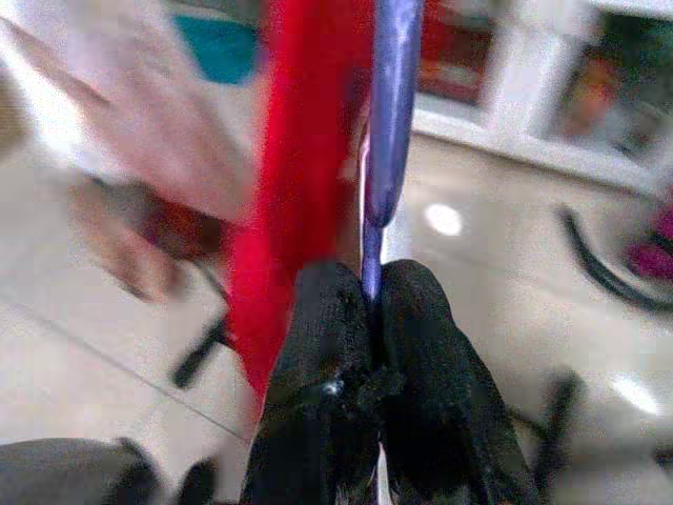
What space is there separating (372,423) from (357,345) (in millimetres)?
11

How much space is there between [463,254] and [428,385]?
916 millimetres

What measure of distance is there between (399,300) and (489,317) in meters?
0.846

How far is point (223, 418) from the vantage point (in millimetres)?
793

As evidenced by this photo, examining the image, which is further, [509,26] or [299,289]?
[509,26]

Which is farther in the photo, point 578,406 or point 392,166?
point 578,406

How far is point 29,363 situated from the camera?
2.907ft

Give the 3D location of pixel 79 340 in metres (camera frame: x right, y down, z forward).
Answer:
(-0.551, 0.195, 0.901)

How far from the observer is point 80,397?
0.836 metres

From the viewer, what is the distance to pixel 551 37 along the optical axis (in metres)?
0.858

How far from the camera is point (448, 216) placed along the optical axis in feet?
3.293

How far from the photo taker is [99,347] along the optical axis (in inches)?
34.95

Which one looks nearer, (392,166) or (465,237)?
(392,166)

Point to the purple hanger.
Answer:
[392,125]

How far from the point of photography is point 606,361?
80.9 cm

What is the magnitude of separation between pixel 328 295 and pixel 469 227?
0.958 meters

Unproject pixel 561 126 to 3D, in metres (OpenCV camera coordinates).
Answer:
(0.534, -0.292, 1.008)

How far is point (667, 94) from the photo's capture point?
2.724 feet
